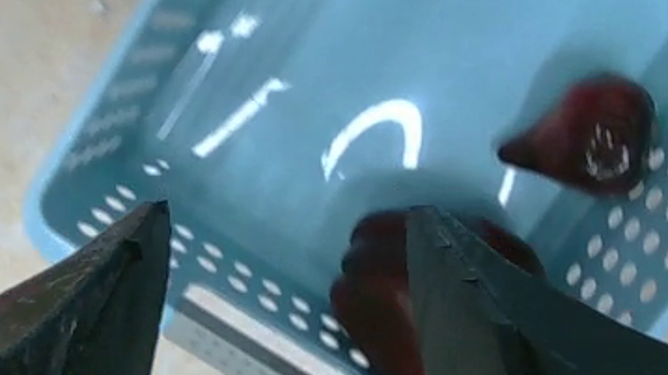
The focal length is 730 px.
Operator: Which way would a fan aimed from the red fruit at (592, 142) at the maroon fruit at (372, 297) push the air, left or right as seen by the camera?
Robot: Left
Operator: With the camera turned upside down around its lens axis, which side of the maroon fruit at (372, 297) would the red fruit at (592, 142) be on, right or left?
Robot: Left
